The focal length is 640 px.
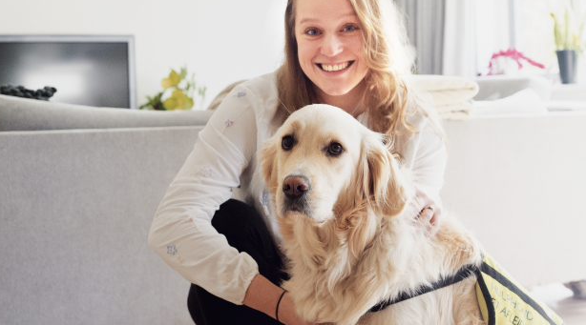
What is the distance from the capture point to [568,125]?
2.57m

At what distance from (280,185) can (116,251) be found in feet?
3.58

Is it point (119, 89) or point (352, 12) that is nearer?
point (352, 12)

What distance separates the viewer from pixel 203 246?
1.43 metres

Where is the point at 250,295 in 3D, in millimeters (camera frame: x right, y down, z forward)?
(-91, 289, 1395)

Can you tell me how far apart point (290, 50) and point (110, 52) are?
4.71m

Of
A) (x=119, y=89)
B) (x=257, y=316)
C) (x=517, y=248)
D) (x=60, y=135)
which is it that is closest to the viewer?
(x=257, y=316)

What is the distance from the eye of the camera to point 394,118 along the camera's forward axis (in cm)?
155

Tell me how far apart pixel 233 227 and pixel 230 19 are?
5.31 meters

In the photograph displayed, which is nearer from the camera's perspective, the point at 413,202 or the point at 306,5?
the point at 413,202

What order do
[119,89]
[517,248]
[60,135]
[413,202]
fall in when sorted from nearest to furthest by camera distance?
[413,202]
[60,135]
[517,248]
[119,89]

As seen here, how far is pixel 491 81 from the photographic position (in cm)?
338

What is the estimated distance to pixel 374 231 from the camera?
1259mm

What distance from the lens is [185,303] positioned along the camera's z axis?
2227 mm

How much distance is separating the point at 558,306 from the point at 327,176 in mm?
2199

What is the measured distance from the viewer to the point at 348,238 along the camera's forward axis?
126 centimetres

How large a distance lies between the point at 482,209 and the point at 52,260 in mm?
1558

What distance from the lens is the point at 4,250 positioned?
2.05m

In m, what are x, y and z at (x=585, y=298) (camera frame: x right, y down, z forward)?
(1.43, 0.67, 3.02)

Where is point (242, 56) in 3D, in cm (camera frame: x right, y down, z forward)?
(-52, -110, 666)

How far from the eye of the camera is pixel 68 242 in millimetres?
2099

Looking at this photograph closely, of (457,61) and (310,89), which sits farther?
(457,61)

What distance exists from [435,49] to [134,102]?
305 centimetres
